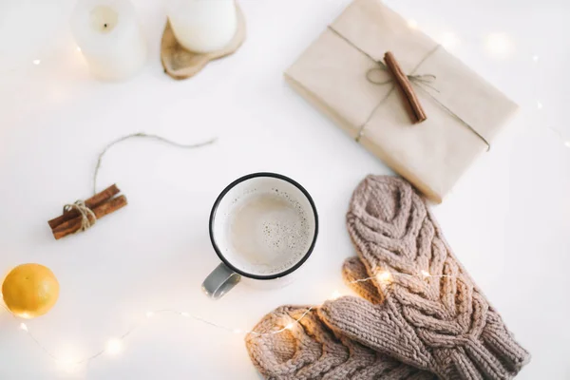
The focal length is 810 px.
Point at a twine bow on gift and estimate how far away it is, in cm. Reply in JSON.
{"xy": [407, 88], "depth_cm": 70.1}
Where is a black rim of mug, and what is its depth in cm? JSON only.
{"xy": [246, 179], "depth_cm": 64.4}
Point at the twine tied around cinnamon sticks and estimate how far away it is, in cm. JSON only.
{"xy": [103, 199], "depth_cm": 69.3}
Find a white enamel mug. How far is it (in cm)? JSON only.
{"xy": [225, 246], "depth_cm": 65.5}
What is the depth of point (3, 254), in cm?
68.9
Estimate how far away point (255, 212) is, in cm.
67.0
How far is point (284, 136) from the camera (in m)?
0.715
